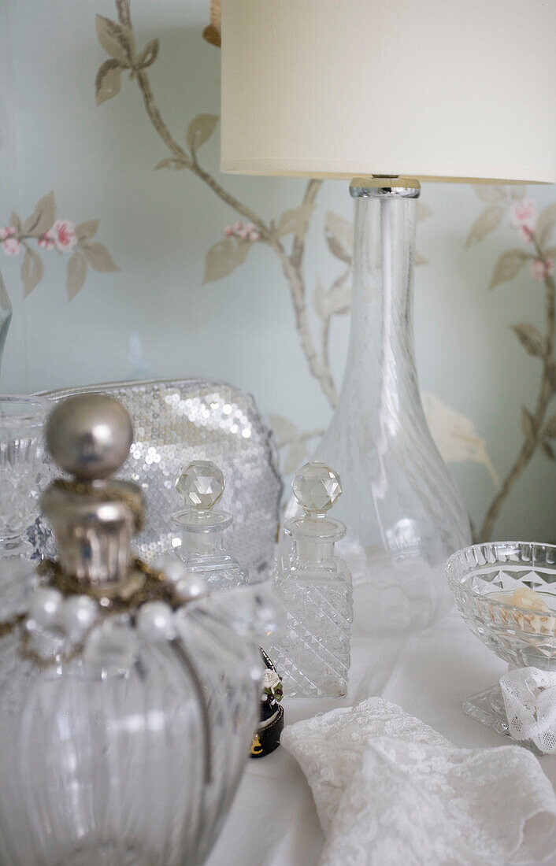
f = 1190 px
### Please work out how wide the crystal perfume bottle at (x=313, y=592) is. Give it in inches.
2 inches

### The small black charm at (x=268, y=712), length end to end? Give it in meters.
0.06 meters

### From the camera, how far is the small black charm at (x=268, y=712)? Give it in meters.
0.67 meters

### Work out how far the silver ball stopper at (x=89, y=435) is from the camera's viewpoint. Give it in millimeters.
524 millimeters

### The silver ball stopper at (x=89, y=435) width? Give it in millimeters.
38 millimeters

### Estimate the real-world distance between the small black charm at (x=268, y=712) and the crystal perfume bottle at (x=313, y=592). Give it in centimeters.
9 centimeters

